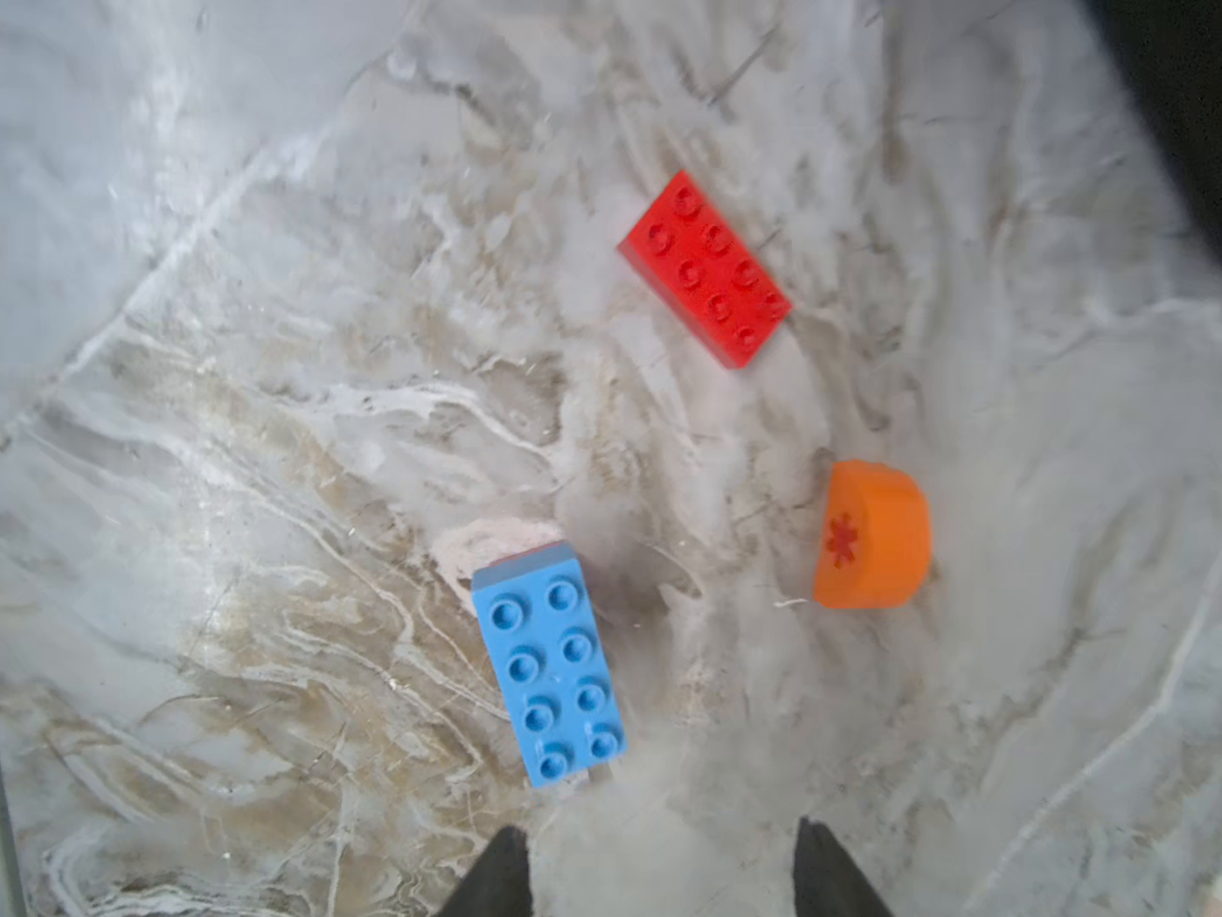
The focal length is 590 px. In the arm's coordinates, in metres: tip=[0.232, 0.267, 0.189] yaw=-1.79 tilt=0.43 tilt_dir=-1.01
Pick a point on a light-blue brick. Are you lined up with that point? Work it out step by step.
Light-blue brick: pixel (531, 592)
Where the gripper would land: (580, 653)
Error right in the image ~ -0.013 m
Error up in the image ~ 0.018 m
Image right, in the arm's axes = (cos(yaw), sin(yaw)) = (cos(-1.79), sin(-1.79)) = (-0.217, -0.976)
Image up, in the arm's axes = (-sin(yaw), cos(yaw)) = (0.976, -0.217)
Move = error right * image right + error up * image up = -0.013 * (-0.217, -0.976) + 0.018 * (0.976, -0.217) = (0.020, 0.009) m
New position = tip + move = (0.232, 0.267) + (0.020, 0.009) = (0.252, 0.276) m
Distance to move = sqrt(0.020**2 + 0.009**2) = 0.022 m
Lined up (within 0.02 m)? 0.022 >= 0.02, so no
